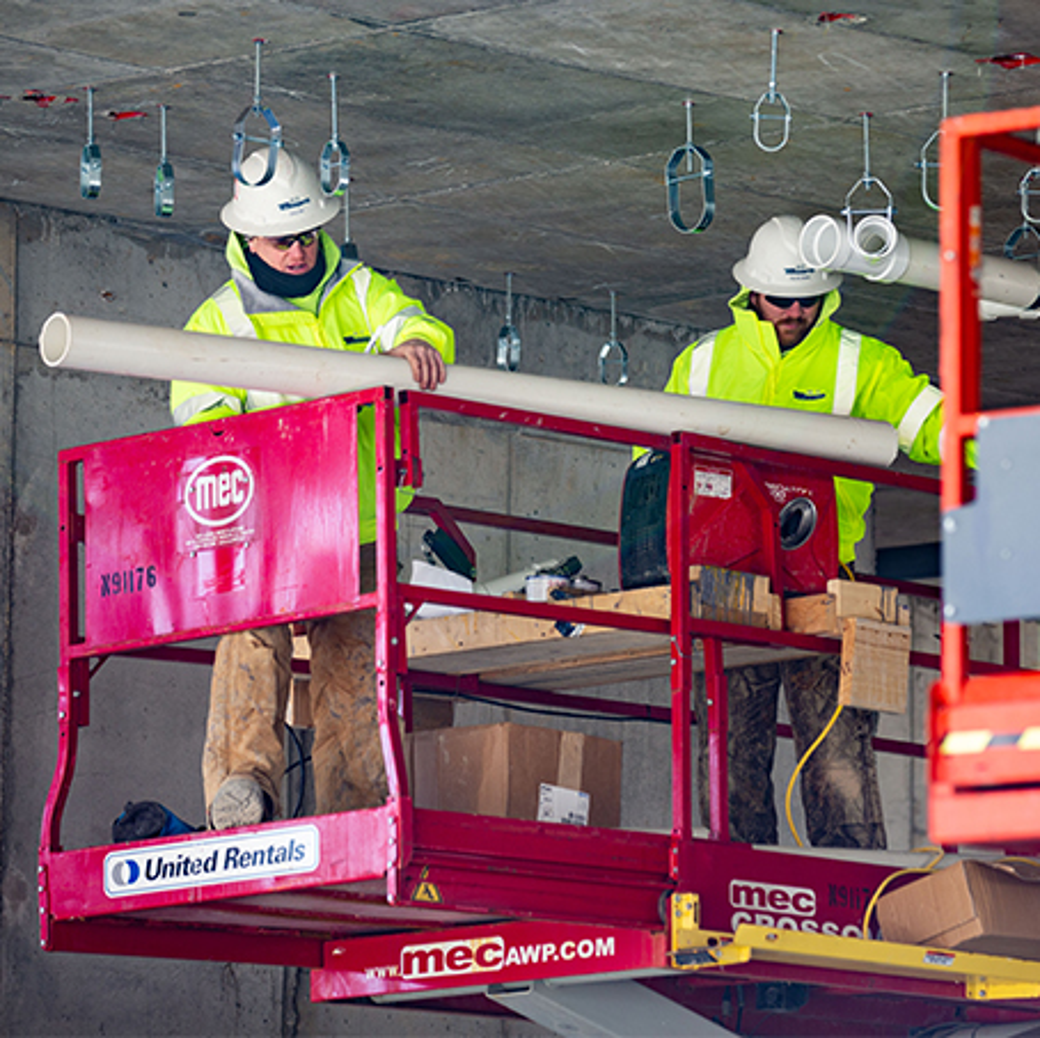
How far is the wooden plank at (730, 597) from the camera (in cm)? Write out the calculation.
Edge pixels: (690, 590), (780, 603)
Actual size ≈ 33.4 cm
Size in the image = √((780 − 690)² + (603 − 590)²) = 91 px
Focal length ≈ 3600 px
Distance from the camera = focal length × actual size ÷ size in the image = 3600 × 33.4 ÷ 91 = 1321.3 cm
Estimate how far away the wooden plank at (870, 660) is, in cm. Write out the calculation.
Edge pixels: (874, 620), (874, 711)
Actual size ≈ 33.4 cm
Size in the image = 711 − 620 = 91 px
Distance from the camera = focal length × actual size ÷ size in the image = 3600 × 33.4 ÷ 91 = 1321.3 cm
